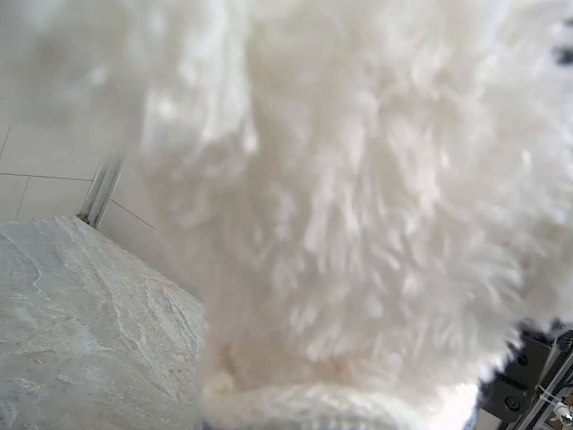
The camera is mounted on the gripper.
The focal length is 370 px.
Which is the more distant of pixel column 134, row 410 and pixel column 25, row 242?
pixel column 25, row 242
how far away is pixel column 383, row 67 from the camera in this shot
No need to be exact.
6 cm
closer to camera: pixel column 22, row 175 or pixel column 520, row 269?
pixel column 520, row 269
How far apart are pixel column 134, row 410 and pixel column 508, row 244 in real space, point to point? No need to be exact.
54 cm
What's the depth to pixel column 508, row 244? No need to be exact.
6 cm
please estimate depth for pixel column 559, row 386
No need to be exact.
62 cm
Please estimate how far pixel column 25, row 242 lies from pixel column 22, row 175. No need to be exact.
13 cm
